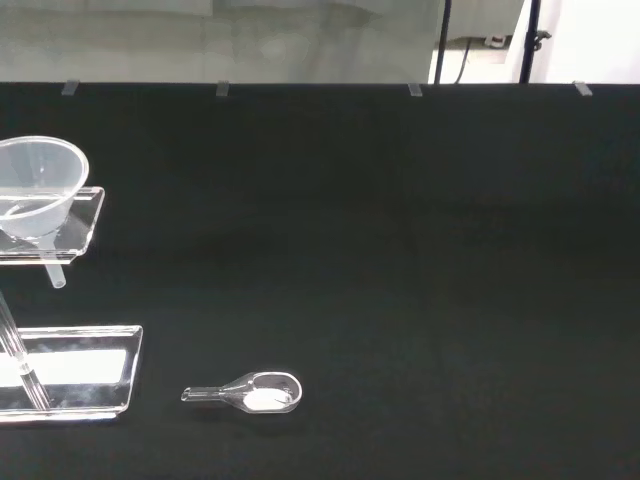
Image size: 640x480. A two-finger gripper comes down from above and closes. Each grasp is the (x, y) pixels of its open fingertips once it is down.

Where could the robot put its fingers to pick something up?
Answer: [[260, 419], [269, 364]]

